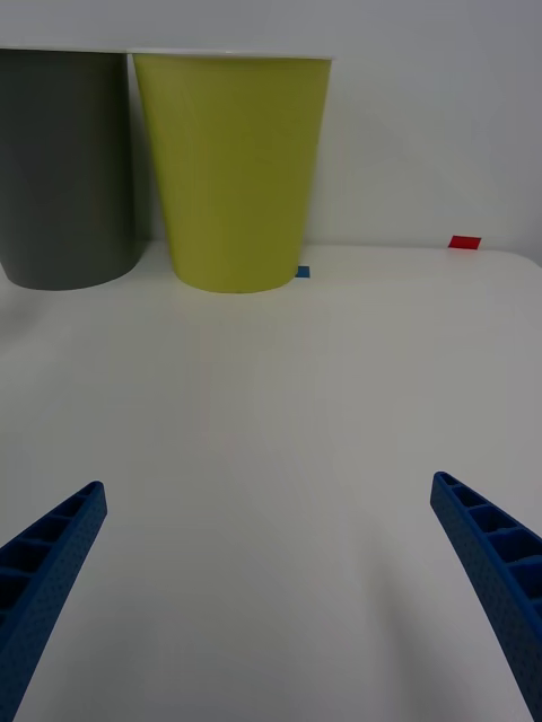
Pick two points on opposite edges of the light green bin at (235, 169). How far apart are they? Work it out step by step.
Actual span ≈ 22.4 cm
Edges: (226, 292), (232, 57)
Span in the image = √((232 - 226)² + (292 - 57)²) = 235 px
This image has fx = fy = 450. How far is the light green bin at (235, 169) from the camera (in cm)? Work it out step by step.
Depth = focal length · actual span / span in the image = 450 · 22.4 / 235 = 42.9 cm
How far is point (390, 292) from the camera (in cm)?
51.8
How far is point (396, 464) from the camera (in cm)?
29.4
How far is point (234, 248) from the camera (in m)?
0.481
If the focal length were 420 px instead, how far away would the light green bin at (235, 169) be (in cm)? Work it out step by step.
Depth = focal length · actual span / span in the image = 420 · 22.4 / 235 = 40.0 cm
